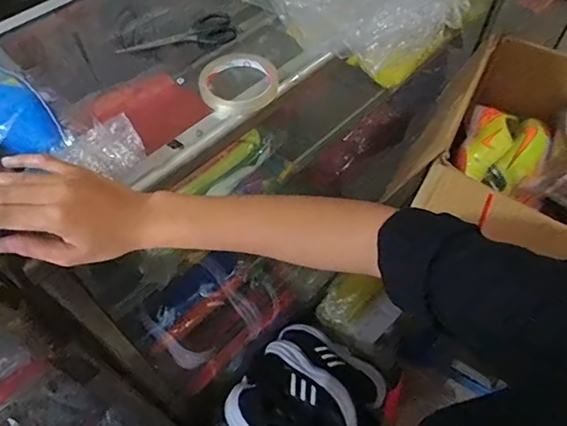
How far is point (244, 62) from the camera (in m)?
0.543
